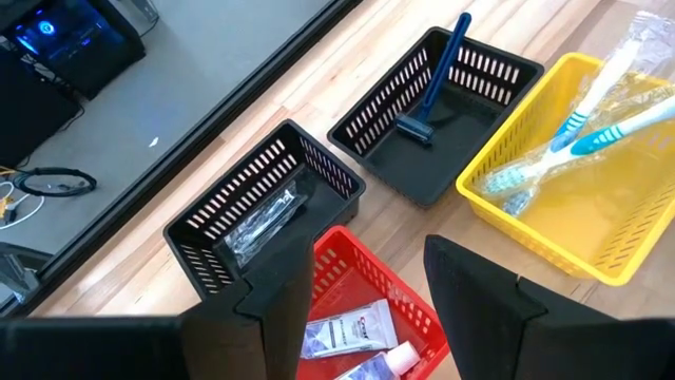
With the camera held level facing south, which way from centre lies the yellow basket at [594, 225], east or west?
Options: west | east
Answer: west
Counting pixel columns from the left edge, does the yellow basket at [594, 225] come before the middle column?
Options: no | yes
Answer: no
